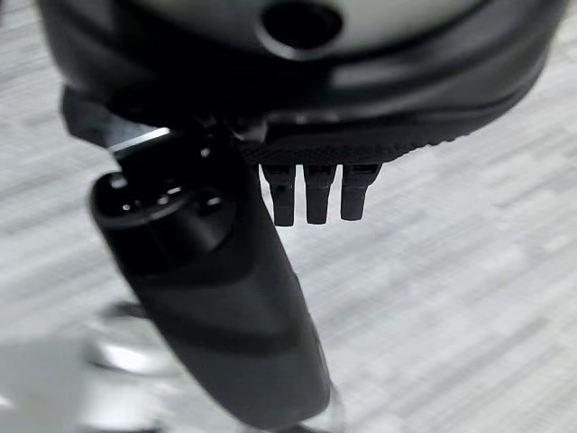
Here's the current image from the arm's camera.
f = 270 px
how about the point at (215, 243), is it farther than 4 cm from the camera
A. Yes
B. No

A. Yes

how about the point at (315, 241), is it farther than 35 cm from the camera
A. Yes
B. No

A. Yes

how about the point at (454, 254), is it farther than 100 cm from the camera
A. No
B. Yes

A. No

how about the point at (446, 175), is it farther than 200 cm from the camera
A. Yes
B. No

B. No

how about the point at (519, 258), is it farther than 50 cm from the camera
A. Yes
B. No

A. Yes

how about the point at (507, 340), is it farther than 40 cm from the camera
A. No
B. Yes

B. Yes

